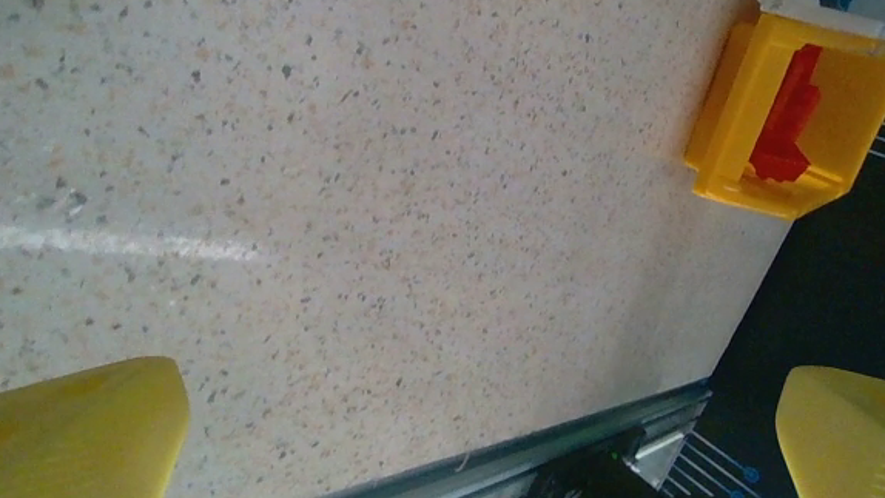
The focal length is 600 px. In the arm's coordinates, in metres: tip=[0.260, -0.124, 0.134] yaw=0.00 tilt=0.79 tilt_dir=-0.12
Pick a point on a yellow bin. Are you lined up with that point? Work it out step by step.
Yellow bin: at (722, 131)
Going straight down, the gripper lands at: (171, 127)
Error right in the picture: about 0.304 m
Error up in the picture: about -0.101 m
Picture right, in the arm's axes = (cos(yaw), sin(yaw)) = (cos(0.00), sin(0.00)) = (1.000, 0.000)
Picture up, in the arm's axes = (-sin(yaw), cos(yaw)) = (0.000, 1.000)
Move = error right * picture right + error up * picture up = 0.304 * (1.000, 0.000) + (-0.101) * (0.000, 1.000) = (0.304, -0.101) m
Goal = tip + move = (0.260, -0.124) + (0.304, -0.101) = (0.564, -0.225) m
Distance to move = sqrt(0.304^2 + (-0.101)^2) = 0.320 m
Lined up (within 0.02 m)? 0.320 >= 0.02, so no
